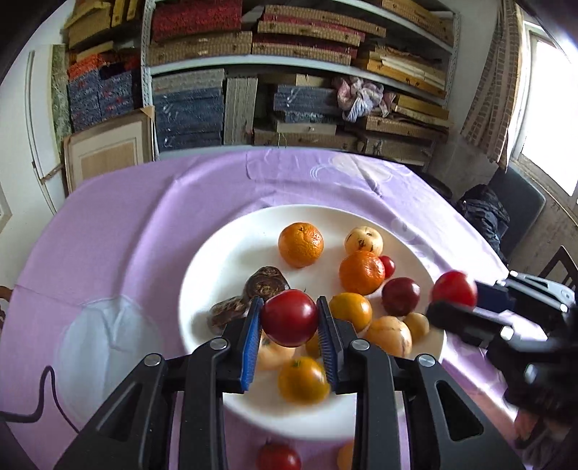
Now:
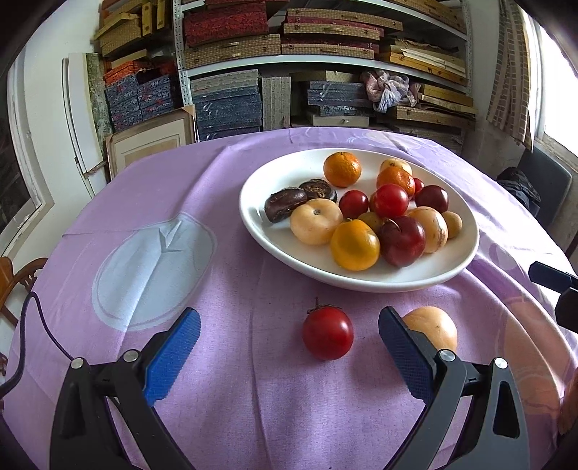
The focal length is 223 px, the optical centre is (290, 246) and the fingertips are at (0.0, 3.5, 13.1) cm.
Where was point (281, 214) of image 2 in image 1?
[224, 327]
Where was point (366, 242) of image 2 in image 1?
[314, 389]
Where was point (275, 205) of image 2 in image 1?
[217, 325]
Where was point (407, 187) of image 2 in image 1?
[375, 281]
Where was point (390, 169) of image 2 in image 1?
[357, 257]
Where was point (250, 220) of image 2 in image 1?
[190, 338]
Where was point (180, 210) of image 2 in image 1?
[122, 289]
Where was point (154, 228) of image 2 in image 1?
[98, 310]
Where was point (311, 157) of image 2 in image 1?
[266, 220]
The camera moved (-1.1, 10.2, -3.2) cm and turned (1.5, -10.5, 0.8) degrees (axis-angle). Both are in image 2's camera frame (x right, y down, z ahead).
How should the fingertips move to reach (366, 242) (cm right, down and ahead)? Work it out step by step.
Same point in image 1: (314, 389)
Lens distortion: too large to triangulate
Estimated depth: about 15.2 cm
Right of the camera: about 5.4 cm
Down from the camera: about -0.3 cm
Offset = (right, down, depth) - fingertips = (5.4, -0.3, 15.2) - (0.0, 3.5, 13.1) = (5.4, -3.8, 2.1) cm
If I closed now, would that point be between the fingertips? no
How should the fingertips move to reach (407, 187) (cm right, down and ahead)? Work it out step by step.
Same point in image 1: (375, 281)
Lens distortion: too large to triangulate
Estimated depth: about 21.3 cm
Right of the camera: about 12.7 cm
Down from the camera: about -6.4 cm
Offset = (right, down, depth) - fingertips = (12.7, -6.4, 21.3) - (0.0, 3.5, 13.1) = (12.7, -9.9, 8.2) cm
If I closed now, would that point be between the fingertips? no
